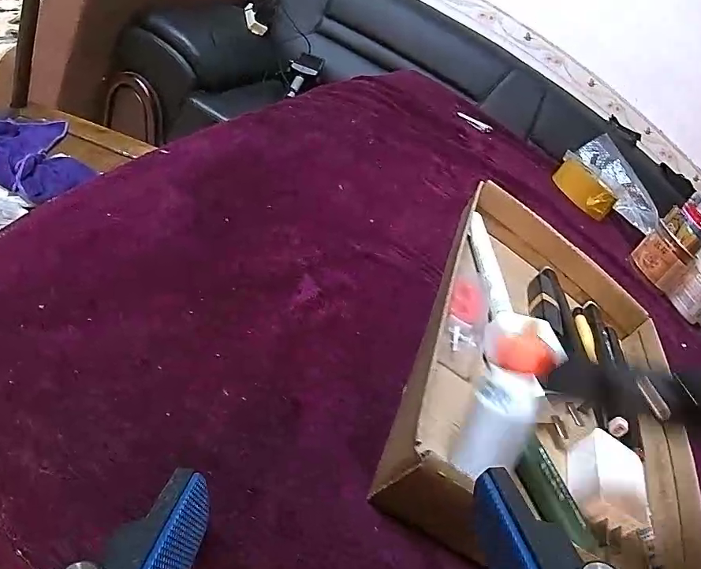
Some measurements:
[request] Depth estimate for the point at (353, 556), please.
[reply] 13.4cm
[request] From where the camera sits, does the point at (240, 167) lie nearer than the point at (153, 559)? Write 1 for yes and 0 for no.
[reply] 0
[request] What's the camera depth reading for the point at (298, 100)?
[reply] 39.1cm
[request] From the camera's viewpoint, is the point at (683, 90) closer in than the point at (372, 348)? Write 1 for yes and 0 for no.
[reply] 0
